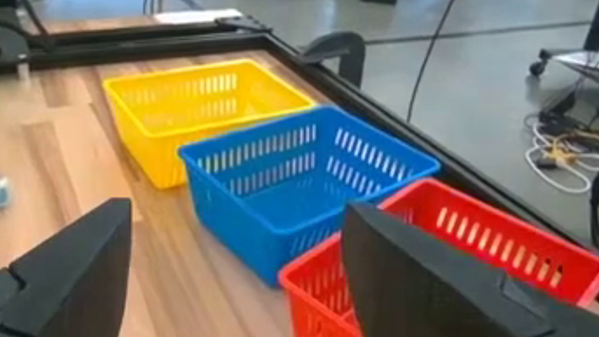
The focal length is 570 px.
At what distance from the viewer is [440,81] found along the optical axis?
3036 mm

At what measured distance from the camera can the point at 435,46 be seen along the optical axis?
3522mm

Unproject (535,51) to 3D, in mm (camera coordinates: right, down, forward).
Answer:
(1359, -697, 3581)

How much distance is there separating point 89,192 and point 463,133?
229.0 cm

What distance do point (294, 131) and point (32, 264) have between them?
398 mm

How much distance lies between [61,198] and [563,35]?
4.048 meters

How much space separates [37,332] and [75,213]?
0.369m

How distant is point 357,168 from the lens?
464 millimetres

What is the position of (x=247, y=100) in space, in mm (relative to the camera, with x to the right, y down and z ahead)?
(-53, -68, 565)

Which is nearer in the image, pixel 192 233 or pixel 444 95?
pixel 192 233

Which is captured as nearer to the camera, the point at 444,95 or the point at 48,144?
the point at 48,144

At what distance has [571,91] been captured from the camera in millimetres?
2867

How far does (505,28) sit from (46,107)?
384.0cm

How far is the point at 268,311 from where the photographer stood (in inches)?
13.77

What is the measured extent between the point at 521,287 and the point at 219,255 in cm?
32.1

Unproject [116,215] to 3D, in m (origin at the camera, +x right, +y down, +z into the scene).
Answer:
(-0.031, 0.008, 0.093)

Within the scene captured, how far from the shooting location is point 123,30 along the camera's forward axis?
0.703 meters

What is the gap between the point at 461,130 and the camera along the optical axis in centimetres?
257.9

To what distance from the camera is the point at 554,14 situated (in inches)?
171.73

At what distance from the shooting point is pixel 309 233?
350 millimetres

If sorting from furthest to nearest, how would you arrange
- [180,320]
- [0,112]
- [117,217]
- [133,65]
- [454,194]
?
[133,65] → [0,112] → [454,194] → [180,320] → [117,217]

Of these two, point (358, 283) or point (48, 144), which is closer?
point (358, 283)

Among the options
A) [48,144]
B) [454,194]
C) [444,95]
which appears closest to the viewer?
[454,194]
